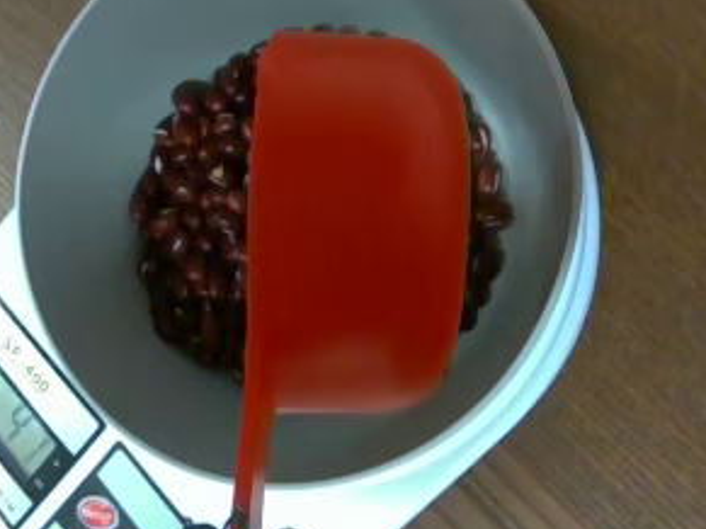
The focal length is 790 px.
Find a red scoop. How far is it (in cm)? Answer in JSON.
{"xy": [357, 158], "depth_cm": 9.8}
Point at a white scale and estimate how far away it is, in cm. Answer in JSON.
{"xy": [83, 501], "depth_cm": 24.8}
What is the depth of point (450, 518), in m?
0.229
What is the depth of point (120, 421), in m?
0.170
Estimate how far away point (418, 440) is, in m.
0.154
